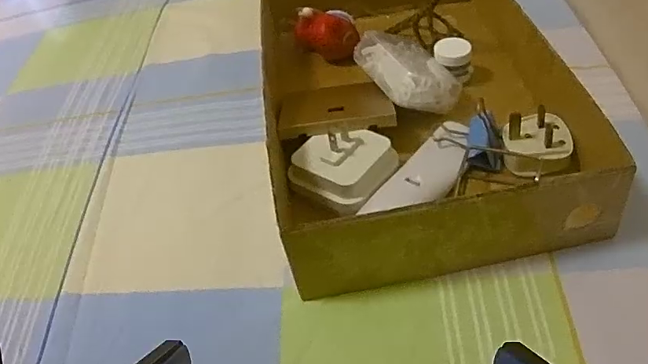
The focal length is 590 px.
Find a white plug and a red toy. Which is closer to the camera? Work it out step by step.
White plug: at (536, 143), depth ≈ 39.9 cm
Red toy: at (327, 31), depth ≈ 50.5 cm
Depths: 39.9 < 50.5
Closer to the camera: white plug
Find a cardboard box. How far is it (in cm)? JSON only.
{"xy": [454, 251], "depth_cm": 34.3}
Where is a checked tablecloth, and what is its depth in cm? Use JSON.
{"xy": [46, 169], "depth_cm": 49.4}
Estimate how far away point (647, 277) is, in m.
0.336
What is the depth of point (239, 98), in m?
0.522
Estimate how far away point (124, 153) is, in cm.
49.1
